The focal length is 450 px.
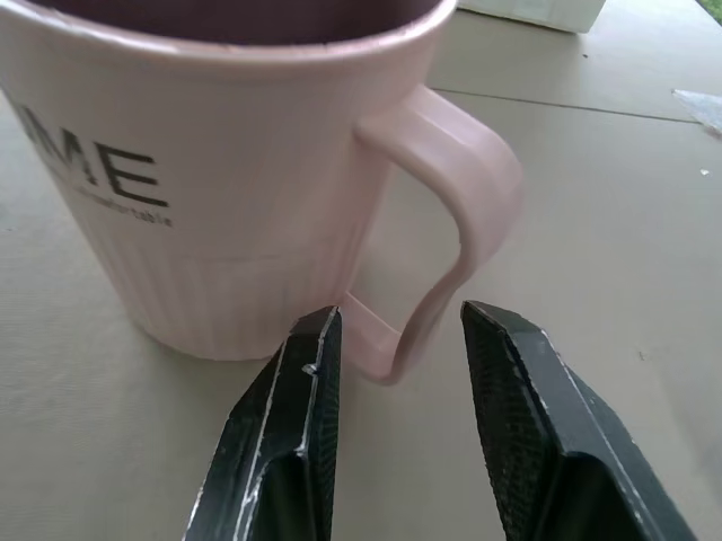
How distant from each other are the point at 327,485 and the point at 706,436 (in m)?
0.14

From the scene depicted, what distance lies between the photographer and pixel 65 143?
0.223ft

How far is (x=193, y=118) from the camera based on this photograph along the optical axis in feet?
0.20

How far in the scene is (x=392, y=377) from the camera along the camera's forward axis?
110 millimetres

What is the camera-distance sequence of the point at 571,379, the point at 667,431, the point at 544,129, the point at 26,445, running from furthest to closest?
the point at 544,129 > the point at 667,431 > the point at 26,445 > the point at 571,379

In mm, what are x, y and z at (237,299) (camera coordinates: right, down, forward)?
(-26, 6, 99)

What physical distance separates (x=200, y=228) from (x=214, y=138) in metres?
0.02

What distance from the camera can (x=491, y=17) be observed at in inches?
12.00

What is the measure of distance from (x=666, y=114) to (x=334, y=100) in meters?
0.29

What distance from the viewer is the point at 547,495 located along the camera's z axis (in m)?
0.06

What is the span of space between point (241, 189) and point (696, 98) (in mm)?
341

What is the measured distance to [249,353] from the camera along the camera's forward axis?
0.401ft

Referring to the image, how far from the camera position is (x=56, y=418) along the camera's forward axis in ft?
0.37

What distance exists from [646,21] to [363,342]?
394 mm

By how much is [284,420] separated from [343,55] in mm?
52

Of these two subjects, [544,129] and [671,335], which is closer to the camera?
[671,335]

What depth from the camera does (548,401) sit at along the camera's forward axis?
62 millimetres

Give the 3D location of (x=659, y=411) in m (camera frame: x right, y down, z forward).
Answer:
(0.102, 0.047, 0.147)

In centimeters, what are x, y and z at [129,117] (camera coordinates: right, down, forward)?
(-3.1, -2.1, 6.1)

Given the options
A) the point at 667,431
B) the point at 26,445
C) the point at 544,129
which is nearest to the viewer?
the point at 26,445

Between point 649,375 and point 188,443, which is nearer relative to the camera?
point 188,443

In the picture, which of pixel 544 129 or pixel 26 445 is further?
pixel 544 129

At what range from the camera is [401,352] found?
0.350ft
